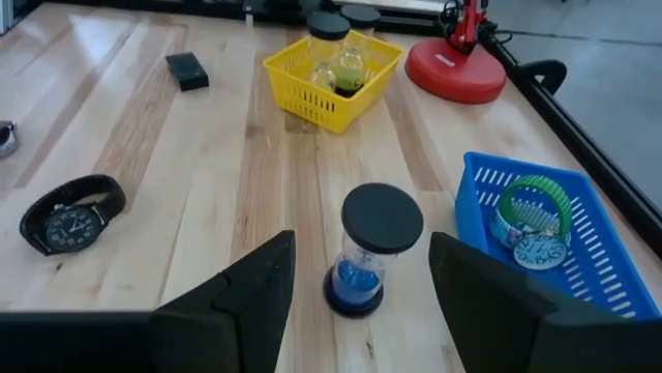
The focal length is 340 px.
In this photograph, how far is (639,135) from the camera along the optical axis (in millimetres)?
2115

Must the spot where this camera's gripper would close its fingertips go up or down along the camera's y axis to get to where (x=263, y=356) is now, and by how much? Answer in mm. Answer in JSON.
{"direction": "down", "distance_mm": 19}

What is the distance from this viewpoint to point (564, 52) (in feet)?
9.437

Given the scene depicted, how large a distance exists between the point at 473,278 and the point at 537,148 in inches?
16.21

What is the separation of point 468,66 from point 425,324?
386mm

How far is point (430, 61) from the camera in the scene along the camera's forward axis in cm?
48.2

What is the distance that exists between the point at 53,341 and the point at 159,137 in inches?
13.79

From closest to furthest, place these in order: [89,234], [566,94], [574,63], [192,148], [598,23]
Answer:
[89,234], [192,148], [566,94], [574,63], [598,23]

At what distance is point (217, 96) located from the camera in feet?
1.329

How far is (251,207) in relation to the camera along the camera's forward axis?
0.301 meters

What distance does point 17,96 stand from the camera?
1.179 feet

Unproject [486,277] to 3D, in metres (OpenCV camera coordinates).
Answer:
(0.034, 0.019, 0.074)

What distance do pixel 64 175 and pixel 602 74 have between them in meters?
3.502

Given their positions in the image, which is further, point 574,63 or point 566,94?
point 574,63

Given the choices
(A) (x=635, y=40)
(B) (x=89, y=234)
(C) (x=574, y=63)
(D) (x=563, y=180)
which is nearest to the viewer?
(B) (x=89, y=234)

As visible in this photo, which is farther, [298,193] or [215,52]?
[215,52]

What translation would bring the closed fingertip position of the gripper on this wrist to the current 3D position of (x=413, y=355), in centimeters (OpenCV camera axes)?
(4.6, 9.8, 12.4)

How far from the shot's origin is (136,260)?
0.834 feet

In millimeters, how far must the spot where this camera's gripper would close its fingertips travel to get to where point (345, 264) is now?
115

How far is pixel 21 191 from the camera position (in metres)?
0.281

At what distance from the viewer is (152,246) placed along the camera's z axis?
0.865 feet

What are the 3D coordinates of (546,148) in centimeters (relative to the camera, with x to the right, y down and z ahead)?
(27.0, -5.1, 41.9)

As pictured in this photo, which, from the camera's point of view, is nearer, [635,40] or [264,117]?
[264,117]

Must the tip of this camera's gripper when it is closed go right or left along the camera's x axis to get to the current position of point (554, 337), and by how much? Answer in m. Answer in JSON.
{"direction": "right", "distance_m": 0.026}

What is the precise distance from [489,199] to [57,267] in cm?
36.6

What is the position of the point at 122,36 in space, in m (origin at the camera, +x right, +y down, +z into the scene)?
(-0.296, -0.216, 0.471)

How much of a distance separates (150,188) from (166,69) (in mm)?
205
